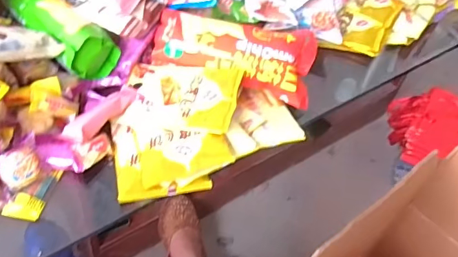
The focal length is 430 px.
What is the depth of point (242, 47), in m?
0.545
